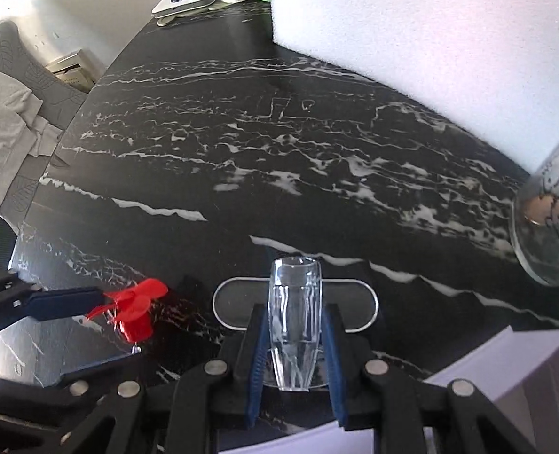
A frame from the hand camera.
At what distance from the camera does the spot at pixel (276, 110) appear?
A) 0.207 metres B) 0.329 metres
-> A
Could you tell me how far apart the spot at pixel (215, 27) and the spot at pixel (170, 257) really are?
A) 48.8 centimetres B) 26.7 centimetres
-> B
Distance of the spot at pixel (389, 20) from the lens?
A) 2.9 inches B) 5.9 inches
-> B
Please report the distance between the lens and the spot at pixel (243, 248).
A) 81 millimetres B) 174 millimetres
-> B
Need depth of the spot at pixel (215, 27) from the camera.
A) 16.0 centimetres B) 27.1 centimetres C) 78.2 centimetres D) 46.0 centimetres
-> B
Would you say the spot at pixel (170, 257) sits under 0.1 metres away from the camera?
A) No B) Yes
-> A
